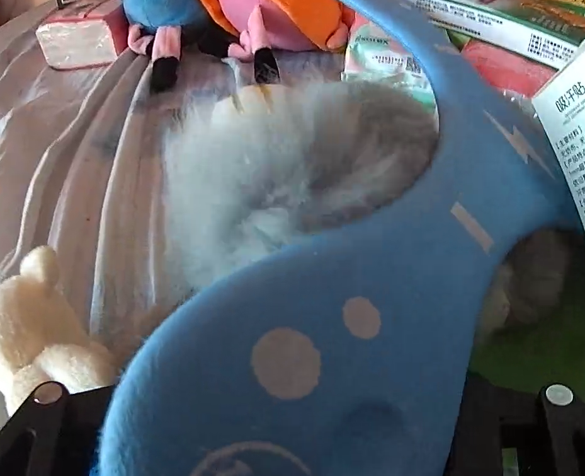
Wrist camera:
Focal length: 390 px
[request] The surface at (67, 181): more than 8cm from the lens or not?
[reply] yep
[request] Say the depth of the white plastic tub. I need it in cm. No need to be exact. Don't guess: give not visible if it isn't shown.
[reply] not visible
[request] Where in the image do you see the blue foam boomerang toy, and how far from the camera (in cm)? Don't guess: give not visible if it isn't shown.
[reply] (301, 376), 6cm
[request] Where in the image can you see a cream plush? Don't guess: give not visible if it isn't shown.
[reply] (32, 338)
